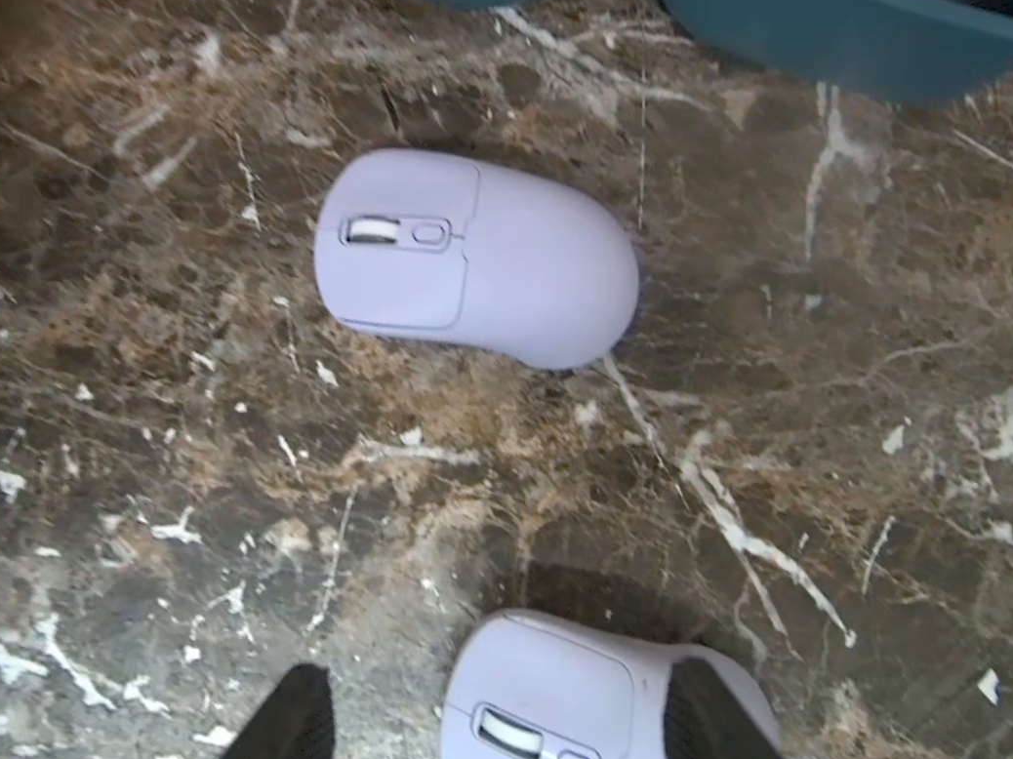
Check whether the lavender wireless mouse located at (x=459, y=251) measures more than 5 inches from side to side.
nope
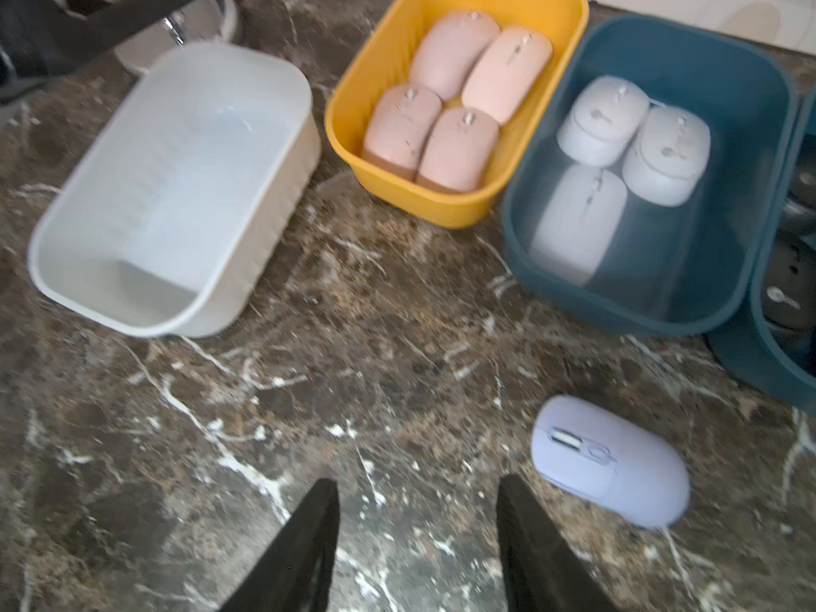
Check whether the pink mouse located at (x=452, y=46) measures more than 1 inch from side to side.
yep
